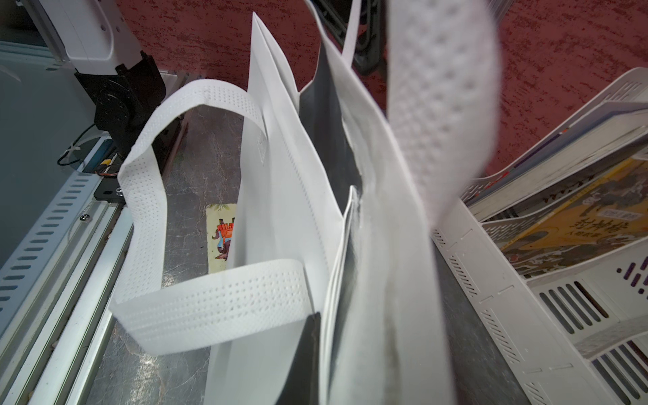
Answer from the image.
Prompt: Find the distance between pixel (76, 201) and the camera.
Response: Around 326 millimetres.

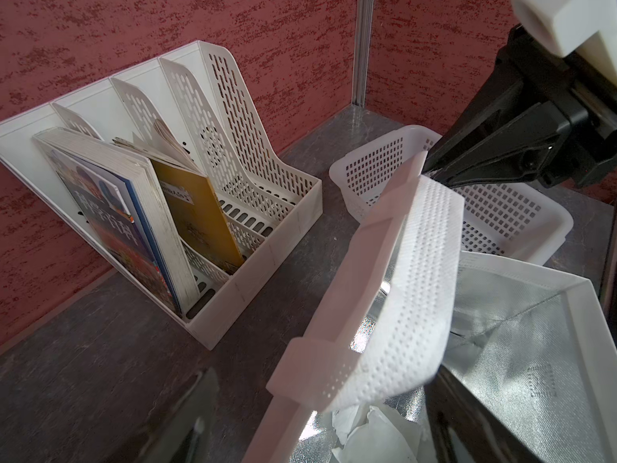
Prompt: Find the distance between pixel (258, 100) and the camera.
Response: Around 628 millimetres.

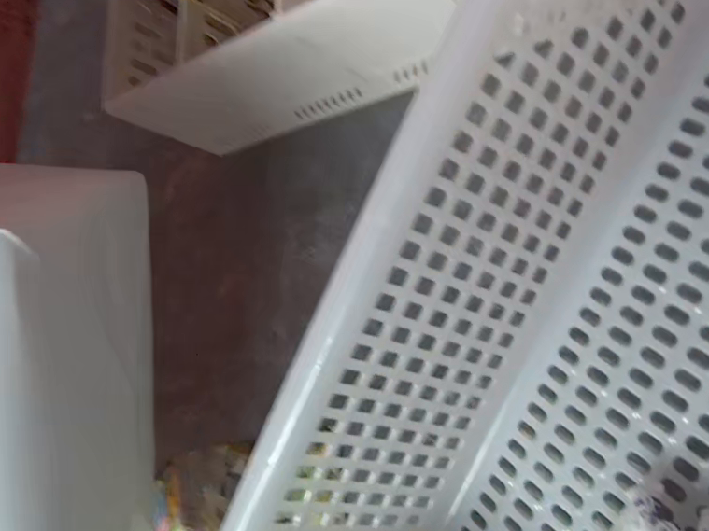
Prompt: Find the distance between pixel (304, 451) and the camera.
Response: Around 249 millimetres.

